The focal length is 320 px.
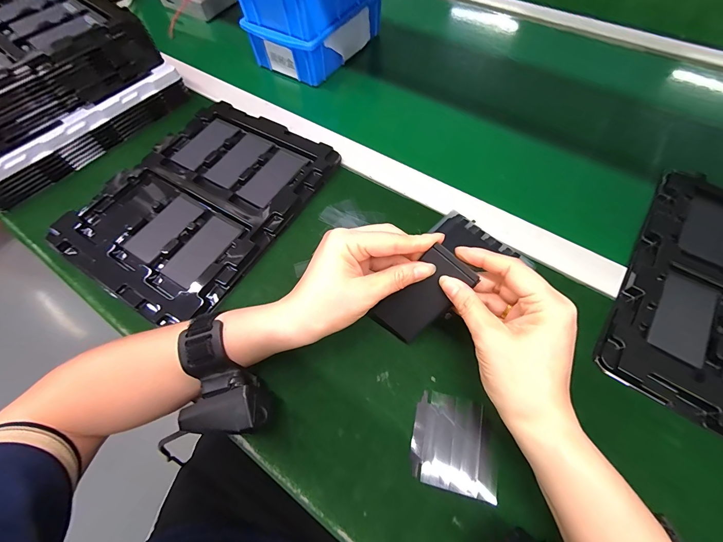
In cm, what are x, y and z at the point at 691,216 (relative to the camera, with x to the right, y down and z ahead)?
(36.1, -6.0, 35.1)

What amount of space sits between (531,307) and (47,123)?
57.9 centimetres

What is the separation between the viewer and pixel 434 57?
0.513 meters

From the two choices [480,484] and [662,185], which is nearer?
[480,484]

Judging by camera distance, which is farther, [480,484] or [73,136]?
[73,136]

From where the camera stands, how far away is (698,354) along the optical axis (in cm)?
27.7

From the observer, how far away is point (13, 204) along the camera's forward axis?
1.304 feet

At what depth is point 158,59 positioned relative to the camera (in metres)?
0.450

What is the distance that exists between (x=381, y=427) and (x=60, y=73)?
541 mm

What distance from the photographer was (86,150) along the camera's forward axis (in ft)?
1.389

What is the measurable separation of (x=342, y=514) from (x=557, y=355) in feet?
0.632

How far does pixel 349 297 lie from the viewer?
0.742ft

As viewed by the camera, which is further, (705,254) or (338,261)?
(705,254)

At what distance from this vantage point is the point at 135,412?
0.248m

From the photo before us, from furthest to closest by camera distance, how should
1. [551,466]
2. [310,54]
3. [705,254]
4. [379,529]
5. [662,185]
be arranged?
[310,54], [662,185], [705,254], [379,529], [551,466]

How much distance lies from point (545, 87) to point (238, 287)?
1.682 feet

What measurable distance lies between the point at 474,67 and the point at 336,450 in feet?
1.840

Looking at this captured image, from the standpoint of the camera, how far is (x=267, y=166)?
399 mm

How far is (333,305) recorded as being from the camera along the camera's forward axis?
22.5 centimetres

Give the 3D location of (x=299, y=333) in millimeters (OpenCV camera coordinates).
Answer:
(-45, 45, 230)

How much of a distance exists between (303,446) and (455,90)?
521 mm

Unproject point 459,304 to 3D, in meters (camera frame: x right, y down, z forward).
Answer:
(0.072, 0.025, 0.237)

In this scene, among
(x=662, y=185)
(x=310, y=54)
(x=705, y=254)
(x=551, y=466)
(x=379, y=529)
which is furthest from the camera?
(x=310, y=54)
